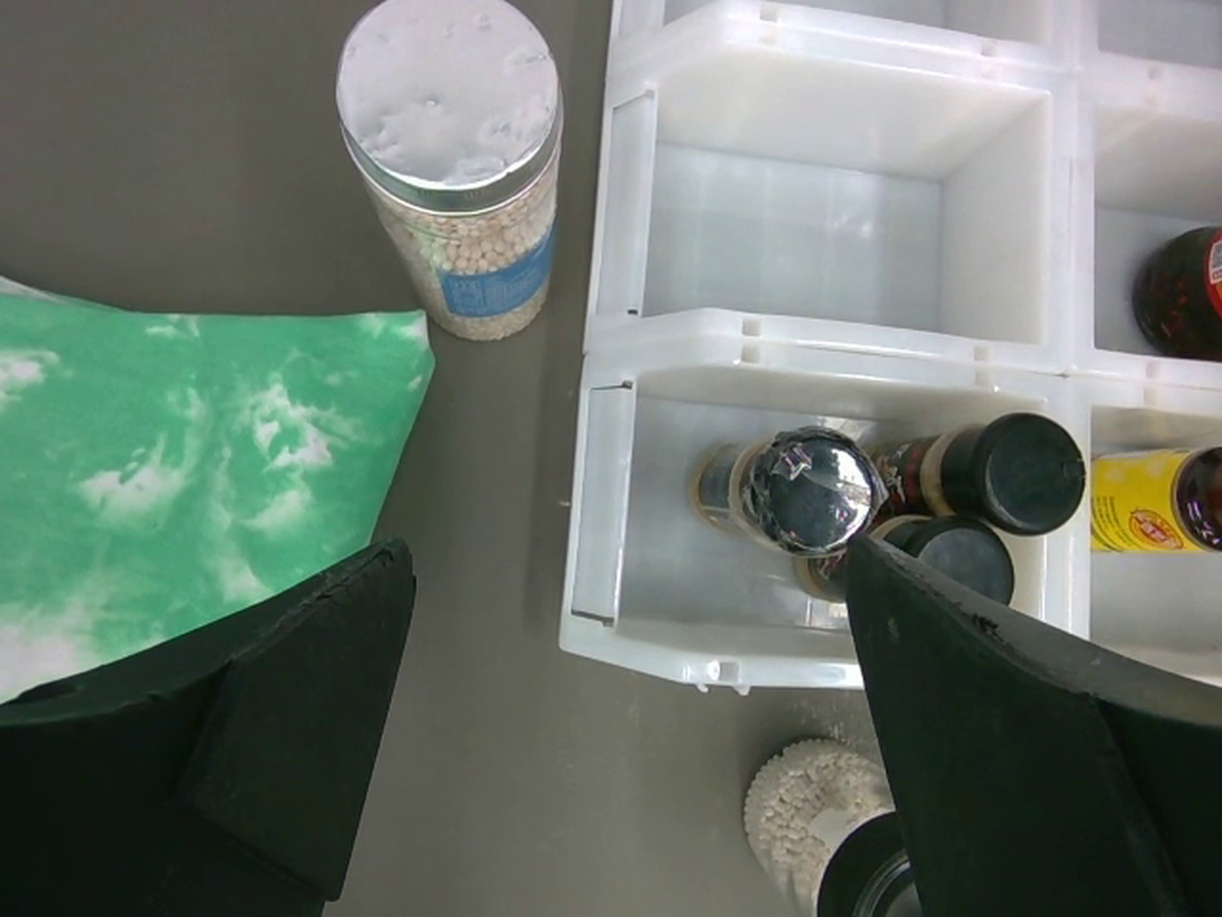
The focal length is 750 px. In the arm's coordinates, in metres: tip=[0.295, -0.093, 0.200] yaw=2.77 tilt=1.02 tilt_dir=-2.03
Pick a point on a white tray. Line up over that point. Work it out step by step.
White tray: pixel (875, 218)
Where the gripper would land: (577, 561)
Gap right in the picture ≈ 0.144 m
Gap up in the picture ≈ 0.162 m
Picture right, in the arm's axes = (cos(yaw), sin(yaw)) = (cos(2.77), sin(2.77)) = (-0.932, 0.363)
Picture up, in the arm's axes = (-sin(yaw), cos(yaw)) = (-0.363, -0.932)
Move = gap right * picture right + gap up * picture up = 0.144 * (-0.932, 0.363) + 0.162 * (-0.363, -0.932) = (-0.193, -0.099) m
Goal = tip + move = (0.295, -0.093) + (-0.193, -0.099) = (0.102, -0.192) m
Length of the move = sqrt((-0.193)^2 + (-0.099)^2) = 0.217 m
Lined up to begin with (within 0.02 m)? 0.217 >= 0.02, so no
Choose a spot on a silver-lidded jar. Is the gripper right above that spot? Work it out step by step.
Silver-lidded jar: pixel (447, 86)
Where the gripper would land: (577, 561)
Gap right in the picture ≈ -0.041 m
Gap up in the picture ≈ 0.117 m
Picture right, in the arm's axes = (cos(yaw), sin(yaw)) = (cos(2.77), sin(2.77)) = (-0.932, 0.363)
Picture up, in the arm's axes = (-sin(yaw), cos(yaw)) = (-0.363, -0.932)
Move = gap right * picture right + gap up * picture up = -0.041 * (-0.932, 0.363) + 0.117 * (-0.363, -0.932) = (-0.004, -0.124) m
Goal = tip + move = (0.295, -0.093) + (-0.004, -0.124) = (0.291, -0.217) m
Length of the move = sqrt((-0.004)^2 + (-0.124)^2) = 0.124 m
Lined up (within 0.02 m)? 0.124 >= 0.02, so no
